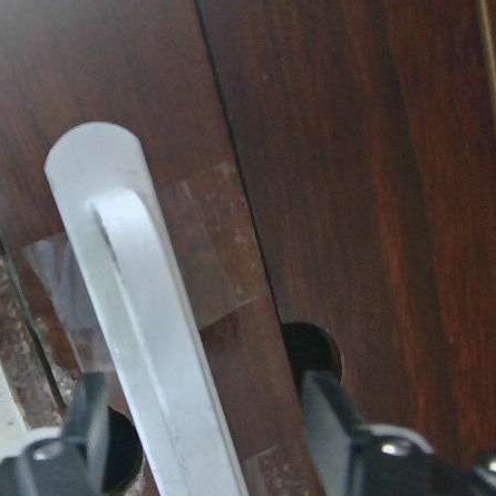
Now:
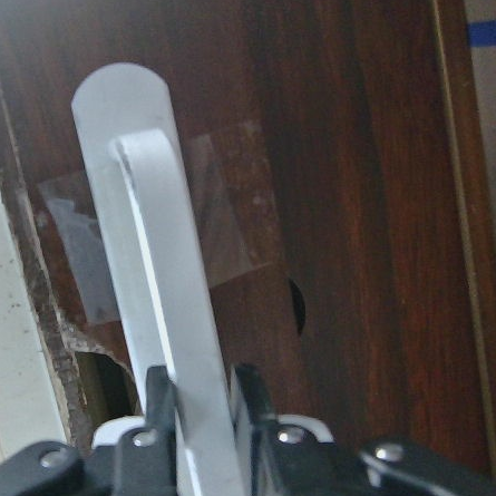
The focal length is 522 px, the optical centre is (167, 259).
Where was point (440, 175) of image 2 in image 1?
[490, 189]
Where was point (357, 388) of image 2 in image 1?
hidden
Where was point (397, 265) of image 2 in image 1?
[444, 299]
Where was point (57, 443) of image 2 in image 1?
on the gripper
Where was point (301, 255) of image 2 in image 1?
[334, 300]
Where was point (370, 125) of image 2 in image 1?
[408, 137]
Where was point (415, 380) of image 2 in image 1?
[467, 425]
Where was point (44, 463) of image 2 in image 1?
on the gripper
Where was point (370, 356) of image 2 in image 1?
[417, 404]
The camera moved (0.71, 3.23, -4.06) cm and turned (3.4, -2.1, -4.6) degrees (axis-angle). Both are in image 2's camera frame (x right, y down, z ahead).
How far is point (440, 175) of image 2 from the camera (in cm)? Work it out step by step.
In image 1: (490, 189)
Lens distortion: small
Corrected for the turn = (490, 189) rotated by (-3.4, 2.1, 4.6) degrees = (519, 246)
Shift in x = 519 - 440 = 79 px
Pixels from centre = 519 - 167 = 352 px
Depth = (focal length * move right - pixels from centre * move ahead) / shift = (522 * 0.71 - 352 * (-4.06)) / 79 = (370.62 - (-1429.12)) / 79 = 1799.74 / 79 = 22.8 cm
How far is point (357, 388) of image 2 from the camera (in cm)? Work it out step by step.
In image 1: hidden, so can't triangulate
Estimated depth: about 23.5 cm
